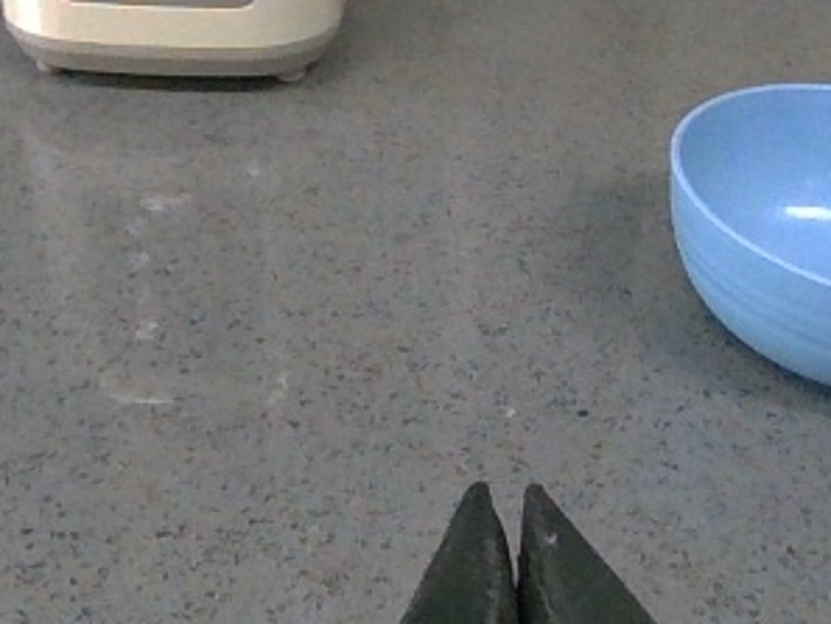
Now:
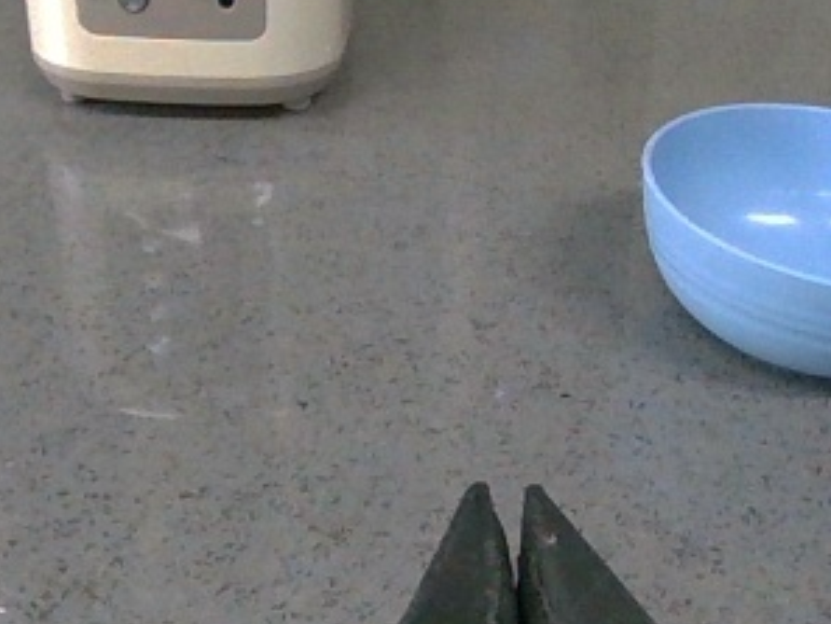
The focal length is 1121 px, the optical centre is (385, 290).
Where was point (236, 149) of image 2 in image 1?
[224, 126]
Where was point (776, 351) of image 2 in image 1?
[816, 366]
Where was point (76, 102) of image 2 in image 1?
[53, 73]
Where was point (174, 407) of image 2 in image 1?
[152, 427]
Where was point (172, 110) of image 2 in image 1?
[156, 81]
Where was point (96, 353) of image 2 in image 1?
[67, 364]
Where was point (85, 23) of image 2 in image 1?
out of view
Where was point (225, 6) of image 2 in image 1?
out of view
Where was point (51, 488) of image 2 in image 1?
[14, 525]
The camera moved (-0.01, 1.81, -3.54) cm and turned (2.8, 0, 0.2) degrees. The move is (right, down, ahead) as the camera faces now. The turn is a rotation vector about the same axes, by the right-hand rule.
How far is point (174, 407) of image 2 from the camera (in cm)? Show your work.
Same point in image 1: (152, 427)
Lens distortion: small
With the camera's turn undone = (152, 427) rotated by (-2.8, 0, -0.2) degrees = (151, 484)
Parallax in y = 484 - 407 = 77 px
Pixels from centre = 484 - 290 = 194 px
Depth = (focal length * move down - pixels from centre * move ahead) / parallax = (1121 * 1.81 - 194 * (-3.54)) / 77 = (2029.01 - (-686.76)) / 77 = 2715.77 / 77 = 35.3 cm
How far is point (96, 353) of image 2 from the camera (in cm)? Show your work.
Same point in image 1: (67, 364)
Lens distortion: small
With the camera's turn undone = (67, 364) rotated by (-2.8, 0, -0.2) degrees = (66, 420)
Parallax in y = 420 - 353 = 67 px
Pixels from centre = 420 - 290 = 130 px
Depth = (focal length * move down - pixels from centre * move ahead) / parallax = (1121 * 1.81 - 130 * (-3.54)) / 67 = (2029.01 - (-460.2)) / 67 = 2489.21 / 67 = 37.2 cm
